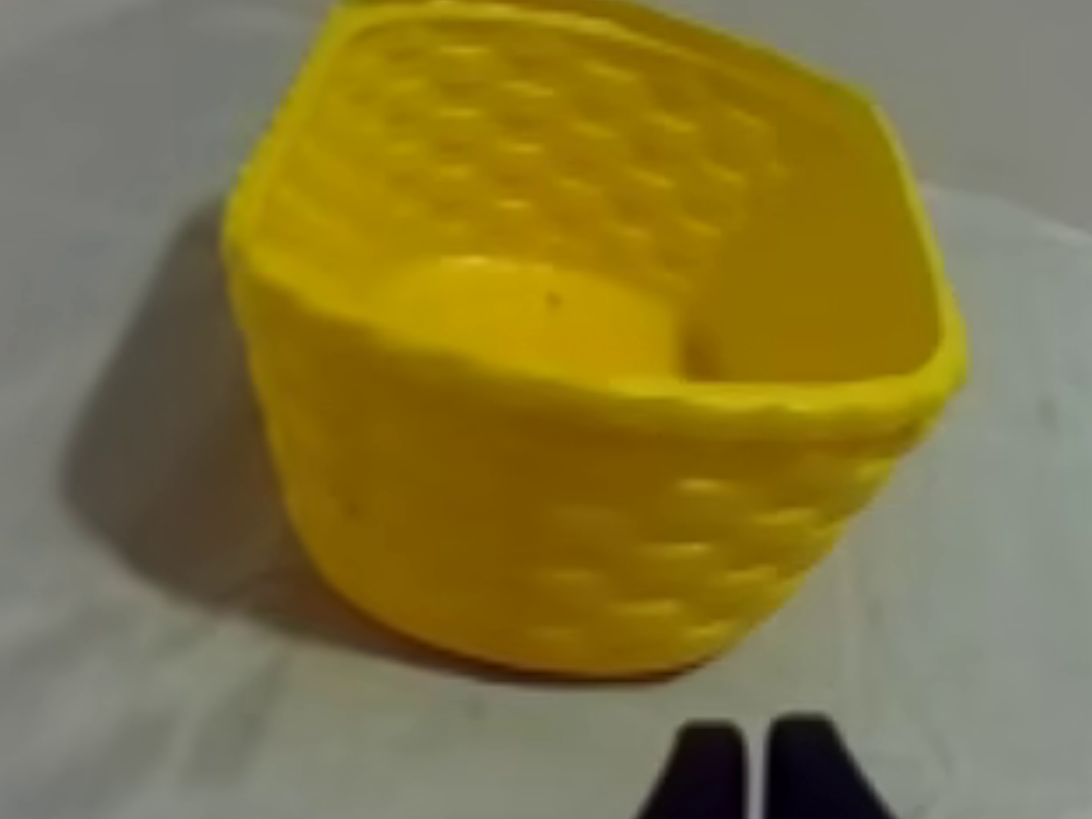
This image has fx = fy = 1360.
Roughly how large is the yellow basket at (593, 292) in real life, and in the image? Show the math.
Physical size ≈ 17.8 cm
Opposite edges: (239, 182), (885, 479)
Size in the image = √((885 - 239)² + (479 - 182)²) = 711 px
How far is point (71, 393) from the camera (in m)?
0.399
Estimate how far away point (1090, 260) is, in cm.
68.0
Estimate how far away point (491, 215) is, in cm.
50.2
